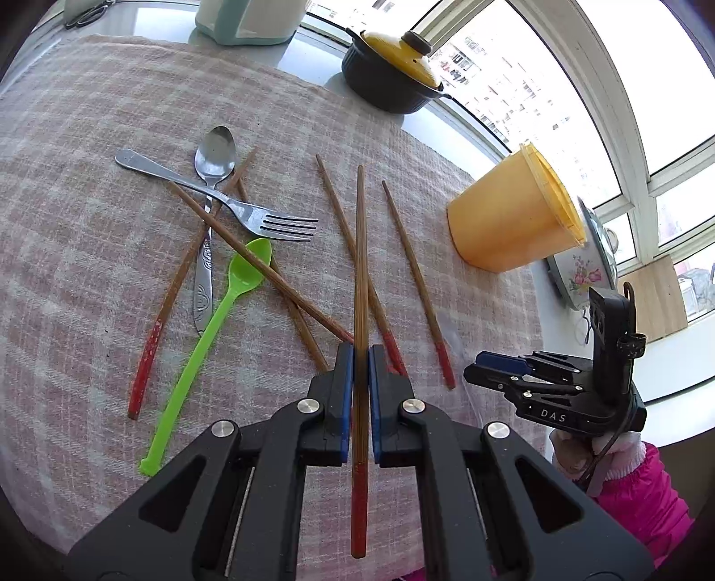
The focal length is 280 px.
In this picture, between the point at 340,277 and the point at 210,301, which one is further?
the point at 340,277

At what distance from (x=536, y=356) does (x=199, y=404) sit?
30.5 cm

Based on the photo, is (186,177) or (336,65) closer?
(186,177)

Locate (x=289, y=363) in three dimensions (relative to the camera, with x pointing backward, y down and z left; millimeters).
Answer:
(-171, 53, 45)

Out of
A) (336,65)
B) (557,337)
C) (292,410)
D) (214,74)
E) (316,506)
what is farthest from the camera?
(557,337)

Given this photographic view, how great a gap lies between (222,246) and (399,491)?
23.1cm

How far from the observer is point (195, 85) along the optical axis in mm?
192

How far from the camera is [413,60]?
28.0 cm

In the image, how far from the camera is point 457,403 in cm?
23.9

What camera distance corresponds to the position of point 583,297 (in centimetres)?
46.8

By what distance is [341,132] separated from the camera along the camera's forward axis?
279 mm

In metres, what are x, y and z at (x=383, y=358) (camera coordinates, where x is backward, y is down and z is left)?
(-0.106, 0.030, -0.010)

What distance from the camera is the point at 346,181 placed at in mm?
255

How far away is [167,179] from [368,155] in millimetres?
213

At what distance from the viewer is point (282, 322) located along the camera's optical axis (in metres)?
0.178

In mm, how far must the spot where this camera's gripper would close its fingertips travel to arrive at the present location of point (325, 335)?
66

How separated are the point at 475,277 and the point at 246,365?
0.913 feet

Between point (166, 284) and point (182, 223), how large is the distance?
0.045 metres

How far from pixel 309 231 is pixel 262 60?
0.273 meters

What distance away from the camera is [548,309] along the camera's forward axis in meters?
0.460

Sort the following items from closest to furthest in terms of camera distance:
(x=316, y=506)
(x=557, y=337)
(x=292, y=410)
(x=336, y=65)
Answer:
1. (x=292, y=410)
2. (x=316, y=506)
3. (x=336, y=65)
4. (x=557, y=337)

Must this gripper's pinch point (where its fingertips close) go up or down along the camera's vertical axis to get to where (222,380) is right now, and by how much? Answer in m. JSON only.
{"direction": "down", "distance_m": 0.024}

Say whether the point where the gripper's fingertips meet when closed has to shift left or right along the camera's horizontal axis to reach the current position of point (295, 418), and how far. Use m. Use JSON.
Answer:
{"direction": "left", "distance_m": 0.018}

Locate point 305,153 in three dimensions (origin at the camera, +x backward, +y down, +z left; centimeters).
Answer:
(-23.9, -12.4, 5.1)

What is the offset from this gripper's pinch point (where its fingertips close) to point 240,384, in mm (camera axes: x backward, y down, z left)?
(-19, 27, 72)

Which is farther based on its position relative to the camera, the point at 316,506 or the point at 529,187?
the point at 529,187

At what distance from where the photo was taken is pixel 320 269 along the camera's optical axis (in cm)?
20.8
